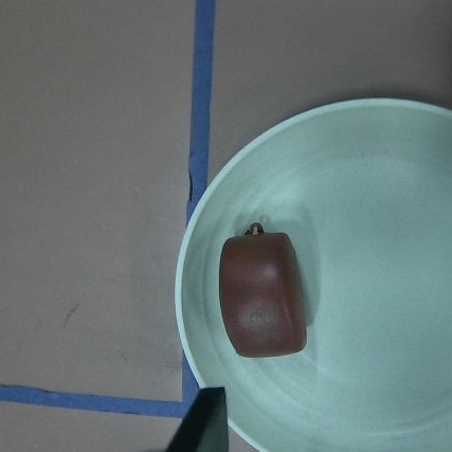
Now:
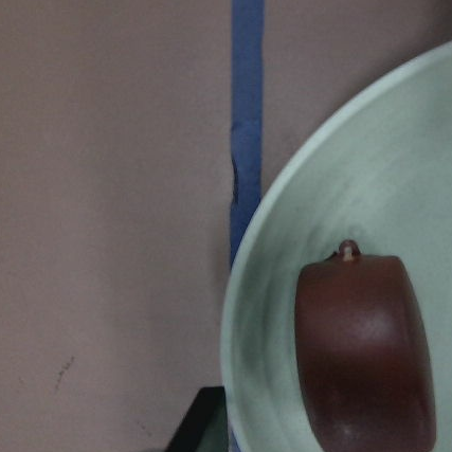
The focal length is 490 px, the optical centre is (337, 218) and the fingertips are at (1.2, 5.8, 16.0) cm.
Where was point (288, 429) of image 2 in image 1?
[218, 348]
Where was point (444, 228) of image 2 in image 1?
[317, 218]
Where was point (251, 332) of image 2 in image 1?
[194, 281]
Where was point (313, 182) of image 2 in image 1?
[234, 186]
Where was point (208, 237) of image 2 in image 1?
[172, 223]
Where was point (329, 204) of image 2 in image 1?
[246, 202]
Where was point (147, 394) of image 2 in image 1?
[126, 329]
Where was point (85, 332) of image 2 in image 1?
[86, 286]
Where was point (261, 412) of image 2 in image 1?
[200, 332]
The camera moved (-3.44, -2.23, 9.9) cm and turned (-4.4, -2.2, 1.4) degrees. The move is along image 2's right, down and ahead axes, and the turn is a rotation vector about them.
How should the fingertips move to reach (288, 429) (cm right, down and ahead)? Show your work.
In image 1: (218, 348)
Lens distortion: small
Without the rotation = (218, 348) rotated by (4.4, 2.2, -1.4) degrees = (242, 310)
Disparity in y = 310 − 429 = -119 px
Pixels from centre = 310 − 218 = 92 px
Depth = (focal length × move down − pixels from centre × move ahead) / disparity = (490 × (-2.23) − 92 × 9.9) / (-119) = (-1092.7 − 910.8) / (-119) = -2003.5 / (-119) = 16.8 cm
Right of the camera = (x − centre x) × depth / focal length = (288 − 337) × 16.8 / 490 = -1.7 cm
Down from the camera = (y − centre y) × depth / focal length = (429 − 218) × 16.8 / 490 = 7.2 cm
From the fingertips = (right, down, depth) − fingertips = (-1.7, 7.2, 16.8) − (1.2, 5.8, 16.0) = (-2.9, 1.4, 0.8) cm
If I closed now, would that point be between the fingertips? maybe
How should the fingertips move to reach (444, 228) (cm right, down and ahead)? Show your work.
In image 1: (317, 218)
Lens distortion: small
Without the rotation = (317, 218) rotated by (4.4, 2.2, -1.4) degrees = (335, 181)
Disparity in x = 335 − 444 = -109 px
Pixels from centre = 335 − 337 = -2 px
Depth = (focal length × move right − pixels from centre × move ahead) / disparity = (490 × (-3.44) − (-2) × 9.9) / (-109) = (-1685.6 − (-19.8)) / (-109) = -1665.8 / (-109) = 15.3 cm
Right of the camera = (x − centre x) × depth / focal length = (444 − 337) × 15.3 / 490 = 3.3 cm
Down from the camera = (y − centre y) × depth / focal length = (228 − 218) × 15.3 / 490 = 0.3 cm
From the fingertips = (right, down, depth) − fingertips = (3.3, 0.3, 15.3) − (1.2, 5.8, 16.0) = (2.1, -5.5, -0.7) cm
If I closed now, would that point be between the fingertips? no
